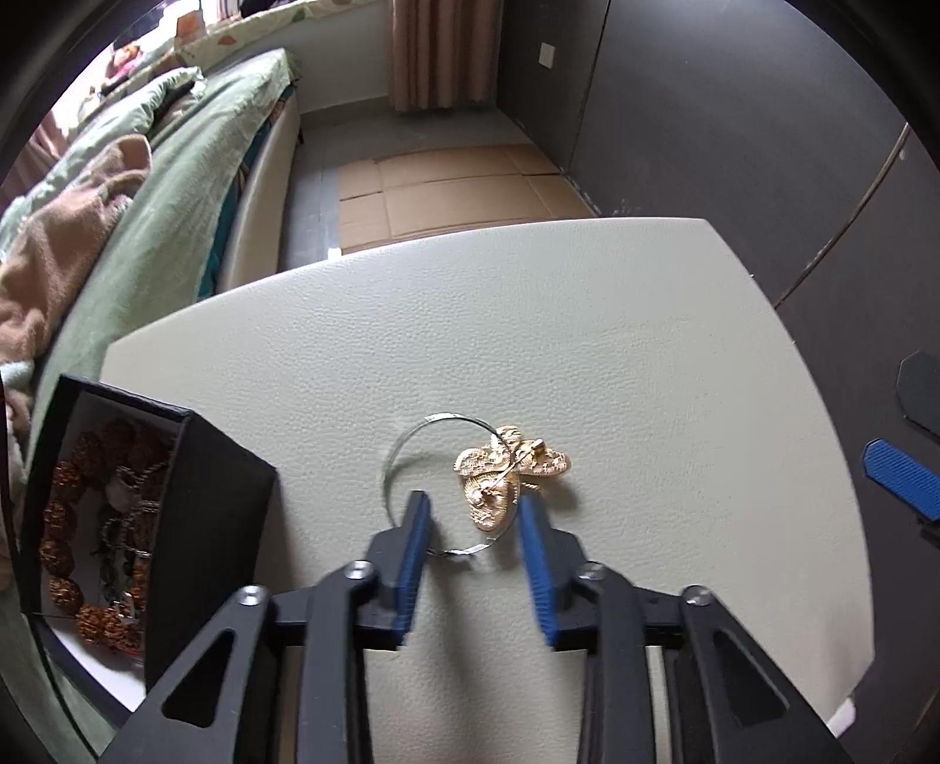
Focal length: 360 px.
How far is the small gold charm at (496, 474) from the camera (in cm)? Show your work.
Actual size ≈ 3.4 cm
Opposite edges: (467, 500), (540, 439)
Size in the image = √((540 − 467)² + (500 − 439)²) = 95 px
Distance from the camera = focal length × actual size ÷ size in the image = 360 × 3.4 ÷ 95 = 12.9 cm
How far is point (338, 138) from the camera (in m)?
1.02
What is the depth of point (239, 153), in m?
0.41
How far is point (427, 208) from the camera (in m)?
0.84
